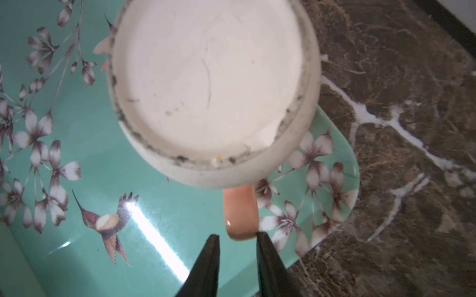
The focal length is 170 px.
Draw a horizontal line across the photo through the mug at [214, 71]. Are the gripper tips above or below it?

below

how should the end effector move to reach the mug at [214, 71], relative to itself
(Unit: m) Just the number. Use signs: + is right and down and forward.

(-0.01, -0.08, +0.00)

